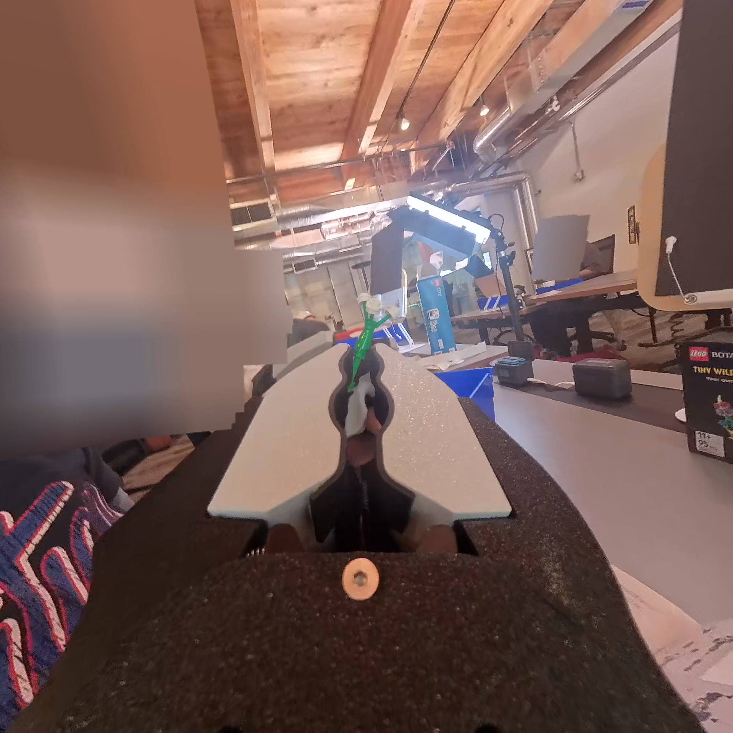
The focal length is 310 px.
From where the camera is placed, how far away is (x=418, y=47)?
317.6cm

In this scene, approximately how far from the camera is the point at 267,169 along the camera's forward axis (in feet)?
12.99

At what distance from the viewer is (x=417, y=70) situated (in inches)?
136.98

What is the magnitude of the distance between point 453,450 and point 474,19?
465.4 cm

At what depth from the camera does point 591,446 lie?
416mm

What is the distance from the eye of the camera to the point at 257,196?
468.8 cm

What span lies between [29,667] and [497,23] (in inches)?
188.39

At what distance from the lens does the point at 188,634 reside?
4.4 cm

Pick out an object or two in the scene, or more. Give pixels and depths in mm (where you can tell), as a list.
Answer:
- grey table (575, 476): 370 mm
- black lego box (710, 400): 326 mm
- small lego flower stem (365, 337): 135 mm
- blue bin (470, 383)

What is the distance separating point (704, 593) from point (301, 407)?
1.067 ft

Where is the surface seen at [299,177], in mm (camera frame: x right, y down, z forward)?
(-1068, -3017, 4904)

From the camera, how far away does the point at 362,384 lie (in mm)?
196

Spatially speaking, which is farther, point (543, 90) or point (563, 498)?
point (543, 90)

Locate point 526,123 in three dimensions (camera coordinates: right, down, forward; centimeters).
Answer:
(214.2, -325.3, 412.4)

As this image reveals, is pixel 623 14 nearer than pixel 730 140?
No

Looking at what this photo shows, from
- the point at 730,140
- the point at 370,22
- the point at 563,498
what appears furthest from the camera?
the point at 370,22

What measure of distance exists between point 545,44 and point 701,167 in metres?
4.62

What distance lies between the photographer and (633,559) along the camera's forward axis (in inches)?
10.06
